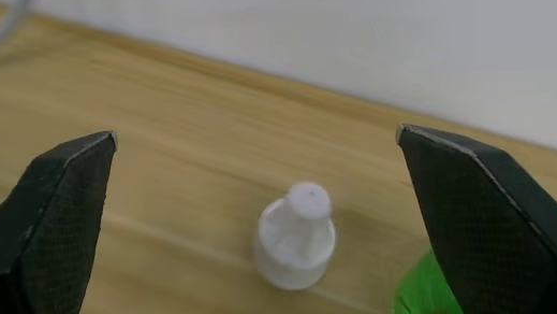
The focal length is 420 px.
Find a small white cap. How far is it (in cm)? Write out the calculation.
Pixel: (295, 238)
Endpoints: (257, 235), (336, 235)
Size in pixels = 336 − 257 = 79 px
Real size ≈ 2.6 cm
Depth = focal length × real size / size in pixels = 420 × 2.6 / 79 = 13.8 cm
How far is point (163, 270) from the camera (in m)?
0.145
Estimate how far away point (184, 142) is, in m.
0.194
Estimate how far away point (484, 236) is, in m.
0.070
